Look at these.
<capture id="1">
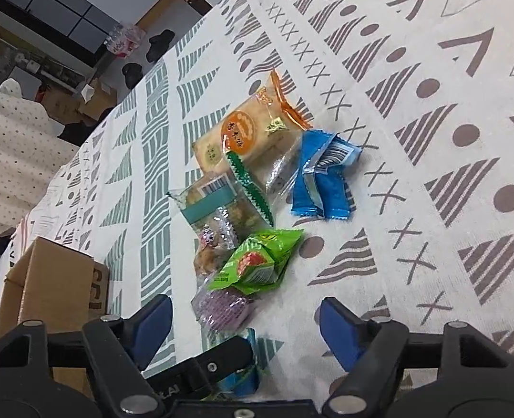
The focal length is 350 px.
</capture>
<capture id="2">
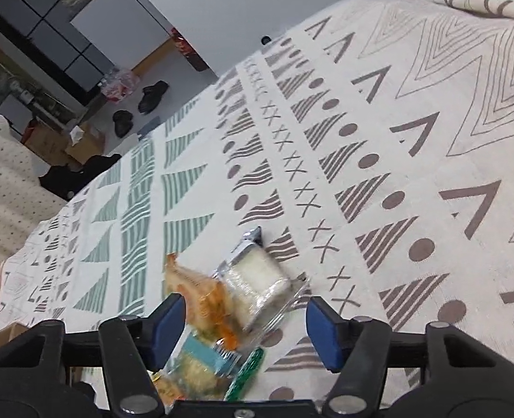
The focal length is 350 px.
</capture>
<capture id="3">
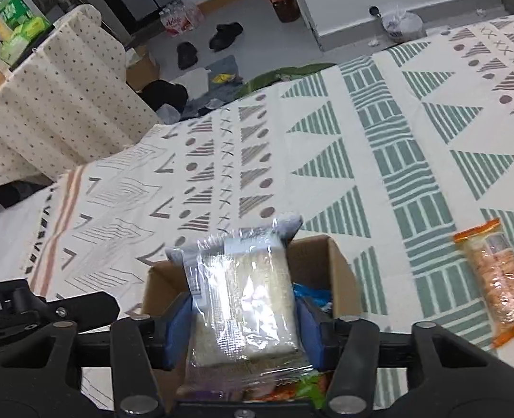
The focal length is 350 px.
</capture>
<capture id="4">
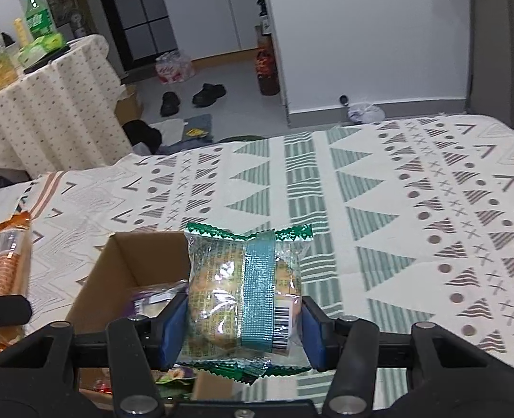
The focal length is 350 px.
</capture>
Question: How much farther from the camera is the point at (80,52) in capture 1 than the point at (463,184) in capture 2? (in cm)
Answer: 270.1 centimeters

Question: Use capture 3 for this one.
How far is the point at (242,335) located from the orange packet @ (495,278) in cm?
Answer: approx. 22.4 centimeters

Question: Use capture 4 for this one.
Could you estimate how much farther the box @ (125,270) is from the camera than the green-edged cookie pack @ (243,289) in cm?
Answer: approx. 28.9 centimeters

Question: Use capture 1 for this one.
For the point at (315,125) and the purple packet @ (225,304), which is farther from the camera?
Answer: the point at (315,125)

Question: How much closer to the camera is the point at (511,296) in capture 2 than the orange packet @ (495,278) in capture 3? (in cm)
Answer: 7.6 centimeters

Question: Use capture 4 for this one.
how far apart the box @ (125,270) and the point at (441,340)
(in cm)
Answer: approx. 40.5 centimeters

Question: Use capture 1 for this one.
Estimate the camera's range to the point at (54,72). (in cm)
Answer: approx. 277.6 centimeters

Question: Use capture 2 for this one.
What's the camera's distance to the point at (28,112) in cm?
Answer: approx. 257.1 centimeters

